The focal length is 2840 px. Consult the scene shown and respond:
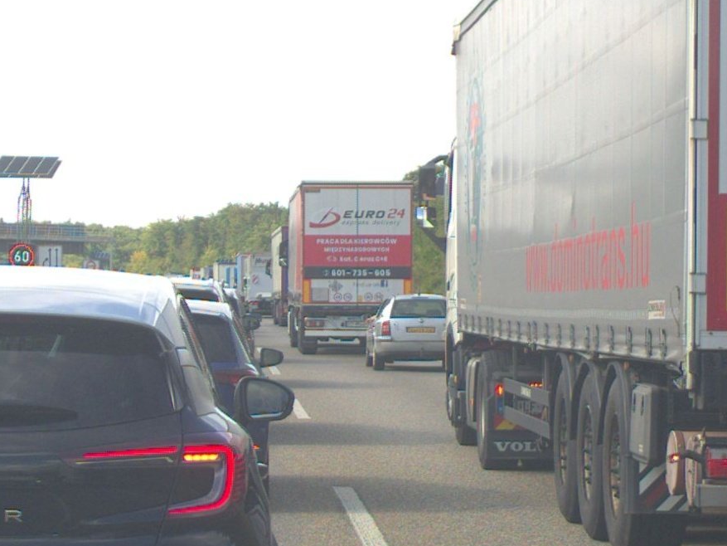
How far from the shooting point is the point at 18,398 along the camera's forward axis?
753 centimetres

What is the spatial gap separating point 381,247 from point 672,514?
49460 mm

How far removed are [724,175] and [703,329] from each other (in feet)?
2.42

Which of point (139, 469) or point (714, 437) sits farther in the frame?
point (714, 437)

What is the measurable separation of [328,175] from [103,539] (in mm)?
57157

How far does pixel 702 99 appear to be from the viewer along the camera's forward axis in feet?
42.4

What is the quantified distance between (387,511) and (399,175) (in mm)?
45243

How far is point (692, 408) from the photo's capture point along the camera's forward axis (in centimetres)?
1459

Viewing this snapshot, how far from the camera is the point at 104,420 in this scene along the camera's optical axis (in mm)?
7564

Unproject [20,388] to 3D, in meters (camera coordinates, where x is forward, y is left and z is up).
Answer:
(7.42, 0.90, -0.30)

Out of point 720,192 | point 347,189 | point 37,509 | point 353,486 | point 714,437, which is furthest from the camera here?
point 347,189

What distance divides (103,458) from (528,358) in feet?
54.1

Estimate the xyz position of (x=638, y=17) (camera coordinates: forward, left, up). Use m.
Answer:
(15.18, -1.46, 1.34)

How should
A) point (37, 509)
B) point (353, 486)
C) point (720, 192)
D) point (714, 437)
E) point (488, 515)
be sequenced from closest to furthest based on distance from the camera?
point (37, 509)
point (720, 192)
point (714, 437)
point (488, 515)
point (353, 486)

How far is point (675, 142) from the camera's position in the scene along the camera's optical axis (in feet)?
47.0

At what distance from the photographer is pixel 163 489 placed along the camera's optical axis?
736 centimetres

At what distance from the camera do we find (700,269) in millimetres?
12854

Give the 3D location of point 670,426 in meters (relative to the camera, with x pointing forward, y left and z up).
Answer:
(14.54, -1.56, -0.78)

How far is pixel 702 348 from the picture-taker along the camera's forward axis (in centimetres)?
1336

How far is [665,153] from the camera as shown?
13095 millimetres

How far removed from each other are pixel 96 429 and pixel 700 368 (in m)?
6.45

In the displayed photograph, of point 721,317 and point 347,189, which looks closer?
point 721,317

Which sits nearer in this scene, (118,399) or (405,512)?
(118,399)
